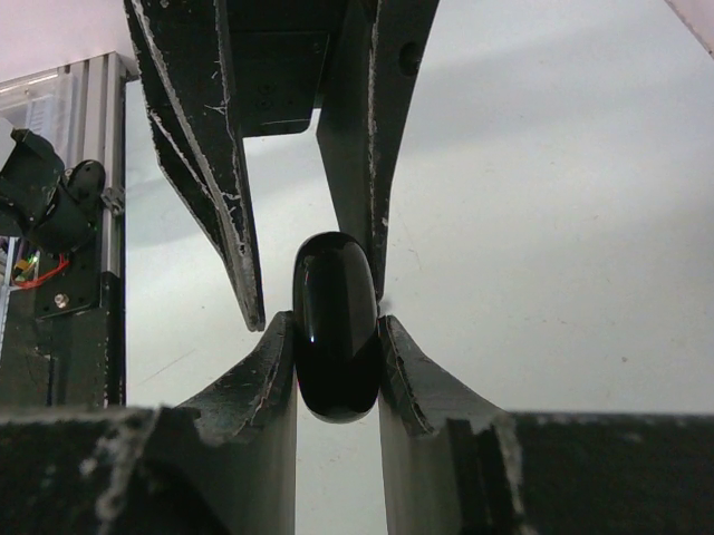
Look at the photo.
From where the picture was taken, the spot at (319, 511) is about 39.4 centimetres away.
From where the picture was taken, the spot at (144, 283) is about 51.4 centimetres away.
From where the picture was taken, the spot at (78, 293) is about 50.3 centimetres away.
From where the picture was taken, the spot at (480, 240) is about 48.8 centimetres away.
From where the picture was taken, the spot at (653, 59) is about 56.8 centimetres away.
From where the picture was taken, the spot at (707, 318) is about 42.8 centimetres away.
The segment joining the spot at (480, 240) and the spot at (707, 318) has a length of 20.8 centimetres.
